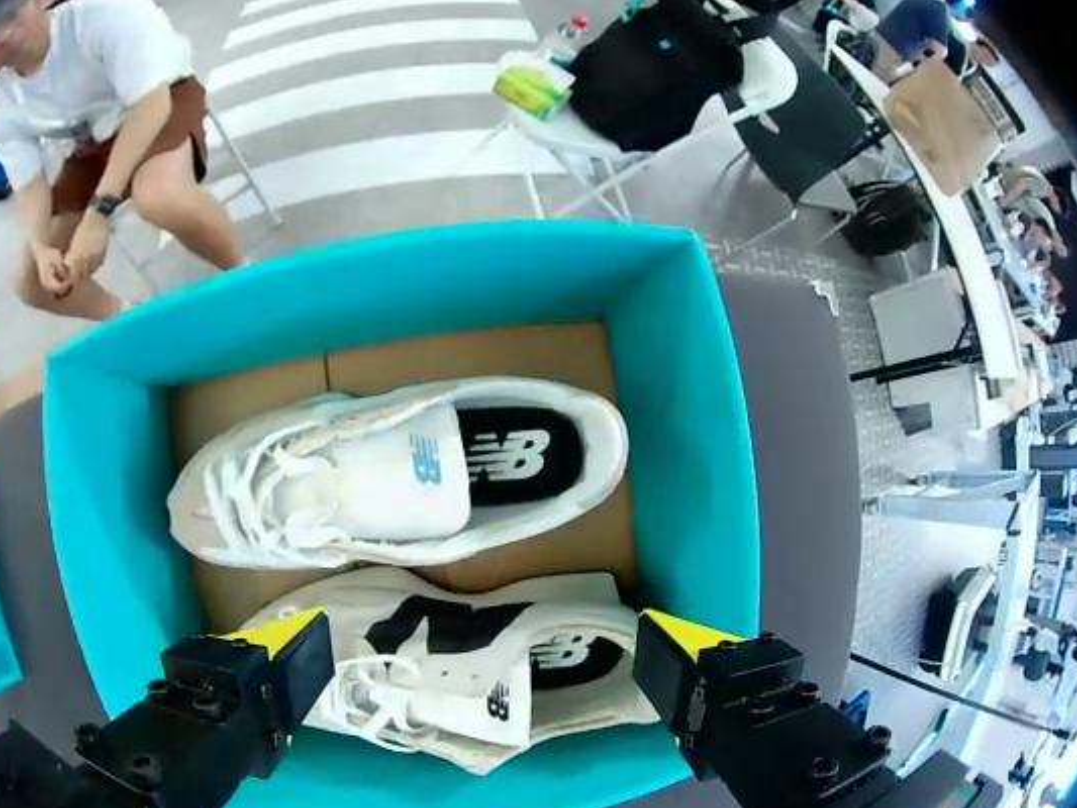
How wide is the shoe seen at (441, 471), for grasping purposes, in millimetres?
about 82 millimetres

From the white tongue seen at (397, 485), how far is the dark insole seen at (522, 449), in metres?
about 0.089 metres

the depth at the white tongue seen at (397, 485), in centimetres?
about 19.7 centimetres

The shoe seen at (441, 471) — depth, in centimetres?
about 19.6 centimetres

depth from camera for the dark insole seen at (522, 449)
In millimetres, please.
about 256 millimetres

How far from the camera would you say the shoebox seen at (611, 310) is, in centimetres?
about 28.0 centimetres

